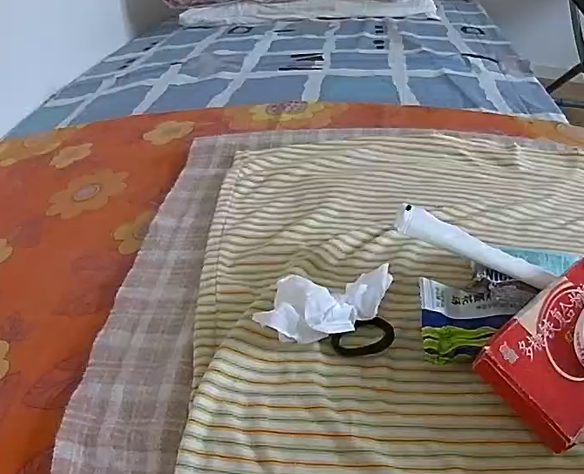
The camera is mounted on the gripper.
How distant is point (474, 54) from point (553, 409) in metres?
0.938
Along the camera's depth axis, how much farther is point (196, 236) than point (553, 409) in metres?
0.212
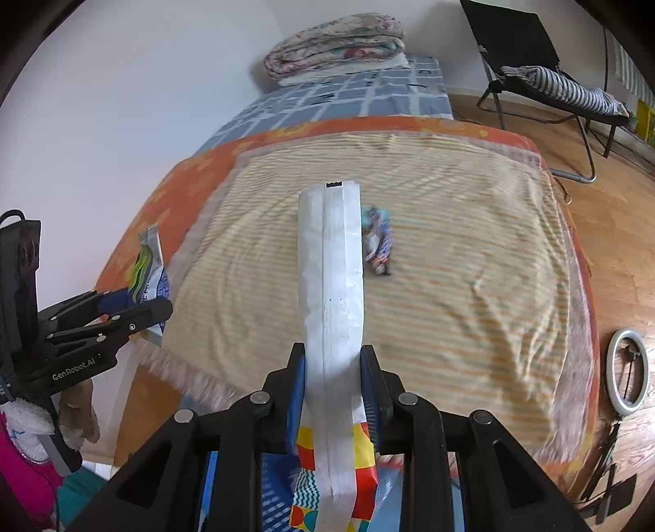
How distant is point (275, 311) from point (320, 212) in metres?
0.177
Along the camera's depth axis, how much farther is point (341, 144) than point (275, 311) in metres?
0.141
